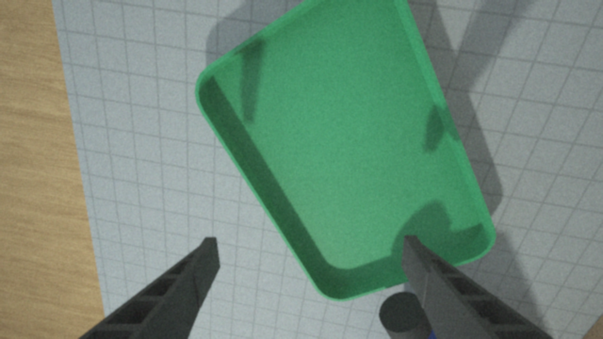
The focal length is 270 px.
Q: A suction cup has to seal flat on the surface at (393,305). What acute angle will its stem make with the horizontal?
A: approximately 0 deg
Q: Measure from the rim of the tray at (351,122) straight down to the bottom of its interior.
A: approximately 1.2 centimeters
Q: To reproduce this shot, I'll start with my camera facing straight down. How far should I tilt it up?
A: approximately 21 deg
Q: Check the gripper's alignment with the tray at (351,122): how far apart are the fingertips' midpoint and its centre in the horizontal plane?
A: approximately 4.4 centimeters
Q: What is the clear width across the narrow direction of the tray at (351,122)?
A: approximately 12.0 centimeters
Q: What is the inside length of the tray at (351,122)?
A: approximately 17.8 centimeters
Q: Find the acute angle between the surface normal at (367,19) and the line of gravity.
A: approximately 0 deg
